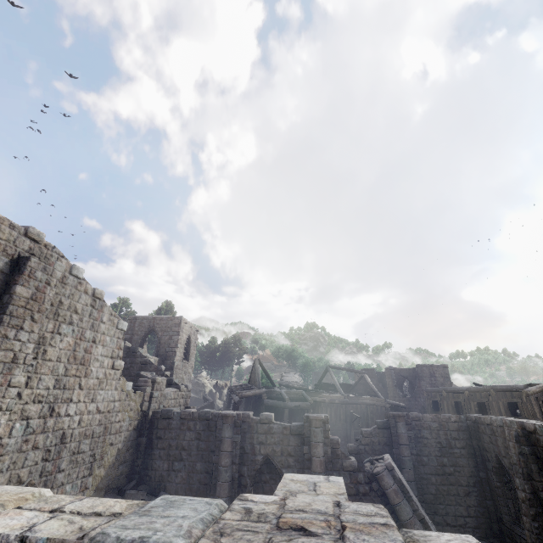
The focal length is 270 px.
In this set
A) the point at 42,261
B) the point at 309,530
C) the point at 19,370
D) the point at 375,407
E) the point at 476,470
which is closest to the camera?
the point at 309,530

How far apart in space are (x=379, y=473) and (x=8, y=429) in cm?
1461

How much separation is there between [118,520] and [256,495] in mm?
1101

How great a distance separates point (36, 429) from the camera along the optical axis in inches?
372

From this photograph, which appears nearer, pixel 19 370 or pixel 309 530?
pixel 309 530

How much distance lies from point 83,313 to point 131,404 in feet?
19.7

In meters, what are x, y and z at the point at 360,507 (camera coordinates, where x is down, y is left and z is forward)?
(1.94, -0.73, 2.23)

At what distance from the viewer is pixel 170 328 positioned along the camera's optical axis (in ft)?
95.0

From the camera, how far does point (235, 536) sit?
1705 millimetres

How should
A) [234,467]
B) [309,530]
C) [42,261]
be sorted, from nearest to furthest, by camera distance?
[309,530] < [42,261] < [234,467]

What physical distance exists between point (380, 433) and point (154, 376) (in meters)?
15.1

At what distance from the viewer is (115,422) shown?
13227mm

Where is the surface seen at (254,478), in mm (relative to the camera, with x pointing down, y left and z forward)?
(10506, 881, 13750)

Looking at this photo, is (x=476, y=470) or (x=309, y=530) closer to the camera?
(x=309, y=530)

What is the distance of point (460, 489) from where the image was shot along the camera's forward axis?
16047mm

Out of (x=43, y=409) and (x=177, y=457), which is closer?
(x=43, y=409)

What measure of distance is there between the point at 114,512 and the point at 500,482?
2116 cm

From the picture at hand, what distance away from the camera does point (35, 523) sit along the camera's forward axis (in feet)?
6.40

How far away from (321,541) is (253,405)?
1177 inches

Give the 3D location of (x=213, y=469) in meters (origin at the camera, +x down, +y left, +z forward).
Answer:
(10.07, 2.96, 13.80)

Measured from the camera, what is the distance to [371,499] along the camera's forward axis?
12625 millimetres

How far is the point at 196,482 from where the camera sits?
13.9 metres

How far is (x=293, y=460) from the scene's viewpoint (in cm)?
1367
